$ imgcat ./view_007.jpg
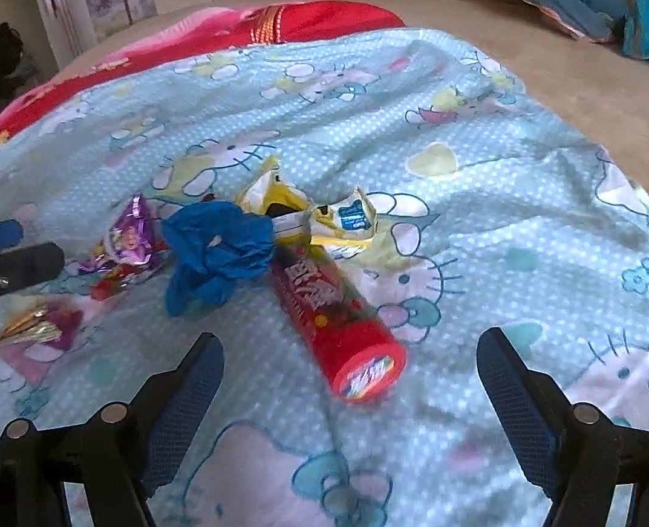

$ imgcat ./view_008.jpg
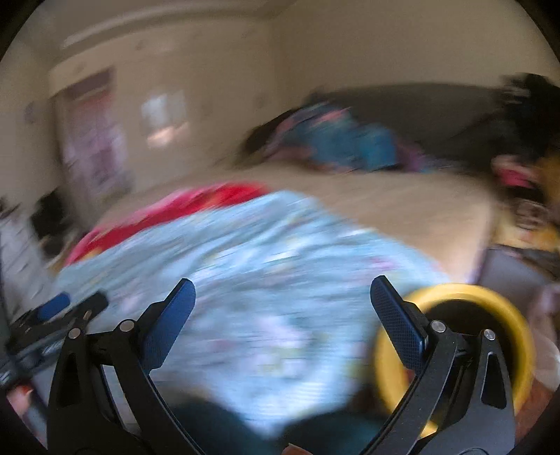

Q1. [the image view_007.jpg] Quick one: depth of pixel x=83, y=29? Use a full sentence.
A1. Along the camera's viewing axis, pixel x=83, y=29 is 87.0in out.

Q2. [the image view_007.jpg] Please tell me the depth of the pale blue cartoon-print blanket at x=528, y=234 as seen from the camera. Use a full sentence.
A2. The scene depth at the pale blue cartoon-print blanket at x=528, y=234 is 7.9in.

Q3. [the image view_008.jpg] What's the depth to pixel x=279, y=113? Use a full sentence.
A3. The estimated depth of pixel x=279, y=113 from the camera is 117.1in.

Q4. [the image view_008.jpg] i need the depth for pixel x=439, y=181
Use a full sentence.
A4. The scene depth at pixel x=439, y=181 is 32.5in.

